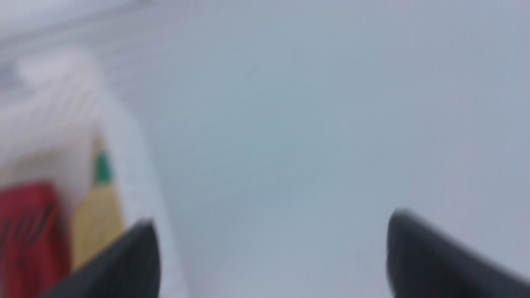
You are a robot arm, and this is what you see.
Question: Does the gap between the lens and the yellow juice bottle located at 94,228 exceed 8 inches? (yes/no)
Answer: yes

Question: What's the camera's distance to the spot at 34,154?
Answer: 14.6 inches

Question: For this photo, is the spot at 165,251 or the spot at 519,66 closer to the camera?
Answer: the spot at 165,251

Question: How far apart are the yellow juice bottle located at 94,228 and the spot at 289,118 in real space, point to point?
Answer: 8.6 inches

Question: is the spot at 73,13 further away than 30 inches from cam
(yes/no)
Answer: no

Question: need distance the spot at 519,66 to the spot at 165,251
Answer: 16.4 inches

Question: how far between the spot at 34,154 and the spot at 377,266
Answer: 13.9 inches

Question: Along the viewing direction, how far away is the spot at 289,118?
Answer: 16.1 inches

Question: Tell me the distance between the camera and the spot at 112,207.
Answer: 13.0 inches

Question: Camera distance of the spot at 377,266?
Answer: 14.5 inches

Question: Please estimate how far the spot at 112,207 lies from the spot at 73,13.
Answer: 9.8 inches

